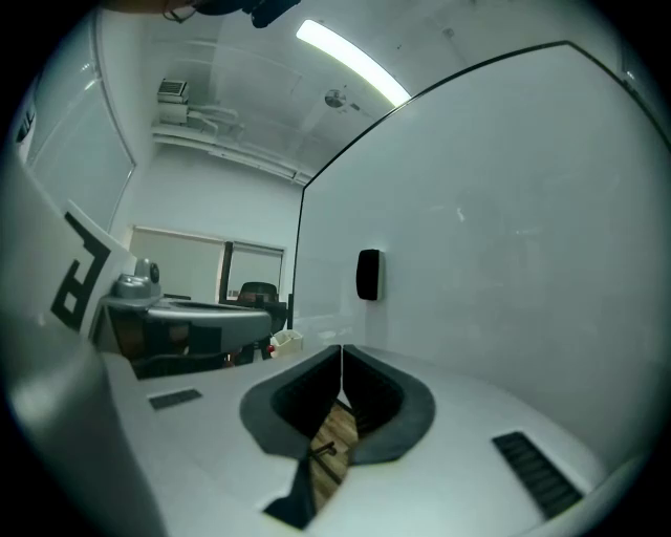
1. What distance separates the eraser from the camera? Answer in a sentence.
The distance between the lens and the eraser is 34.9 centimetres.
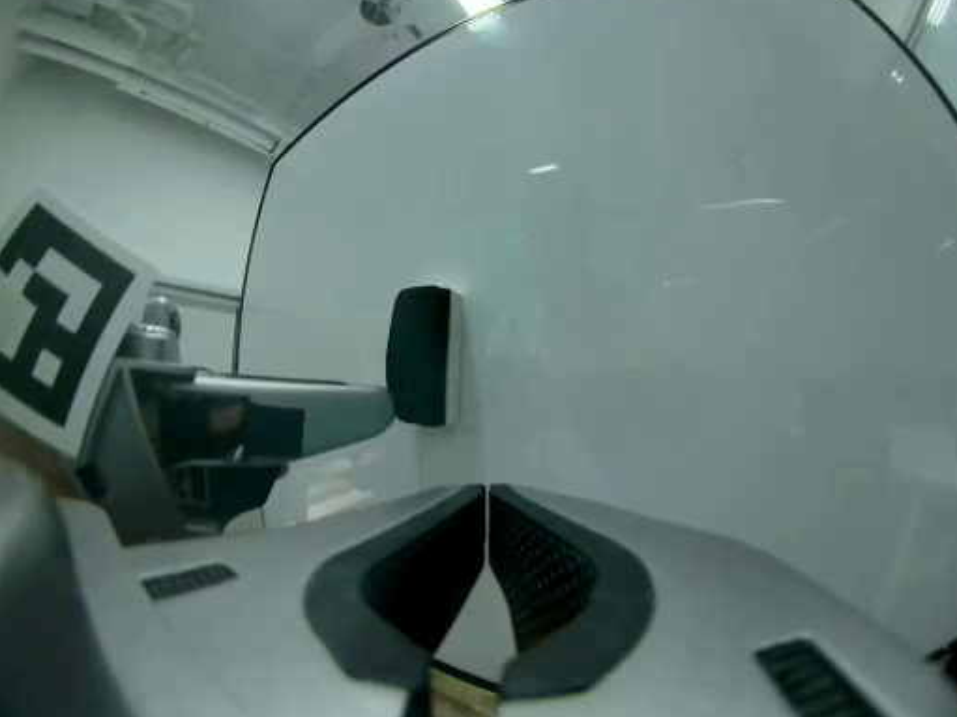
2. What distance separates the board from the camera? Answer in a sentence.
The distance between the lens and the board is 16.0 centimetres.
